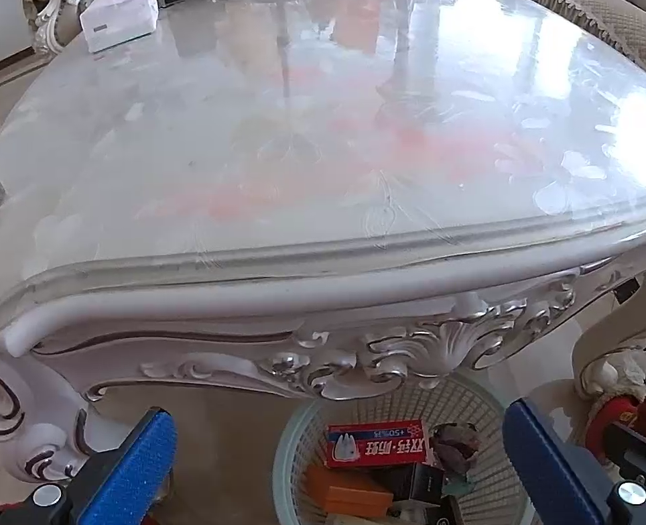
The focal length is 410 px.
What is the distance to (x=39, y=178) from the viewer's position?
224mm

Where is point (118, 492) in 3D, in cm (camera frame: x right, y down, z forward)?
(-4.5, 4.9, 7.1)

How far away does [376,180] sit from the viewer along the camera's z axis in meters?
0.196

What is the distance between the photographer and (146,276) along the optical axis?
16.8 centimetres

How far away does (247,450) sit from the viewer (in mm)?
562

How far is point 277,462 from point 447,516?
20.3cm

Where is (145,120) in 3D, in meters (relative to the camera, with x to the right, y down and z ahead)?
(-0.123, -0.101, 0.257)

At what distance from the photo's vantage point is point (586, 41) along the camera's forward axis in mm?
407

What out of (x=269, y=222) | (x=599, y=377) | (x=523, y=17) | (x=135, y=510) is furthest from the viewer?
(x=599, y=377)

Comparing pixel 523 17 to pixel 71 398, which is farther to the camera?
pixel 523 17

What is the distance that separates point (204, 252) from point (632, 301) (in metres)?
0.514

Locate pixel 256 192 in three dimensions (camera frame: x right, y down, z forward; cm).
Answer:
(-3.2, -3.4, 19.4)

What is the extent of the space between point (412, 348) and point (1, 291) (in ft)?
0.859

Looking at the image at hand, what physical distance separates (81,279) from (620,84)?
47.7 centimetres

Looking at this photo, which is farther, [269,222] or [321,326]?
[321,326]

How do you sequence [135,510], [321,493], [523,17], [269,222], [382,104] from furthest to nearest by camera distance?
[523,17] → [321,493] → [382,104] → [269,222] → [135,510]

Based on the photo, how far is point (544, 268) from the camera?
181 millimetres

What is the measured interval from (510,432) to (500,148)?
0.171 m

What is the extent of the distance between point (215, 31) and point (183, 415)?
546 millimetres

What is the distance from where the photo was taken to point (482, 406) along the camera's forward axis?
0.385 meters

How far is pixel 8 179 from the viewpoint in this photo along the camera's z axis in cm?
23.1

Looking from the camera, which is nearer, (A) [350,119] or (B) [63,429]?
(A) [350,119]

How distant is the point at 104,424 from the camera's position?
0.328 m
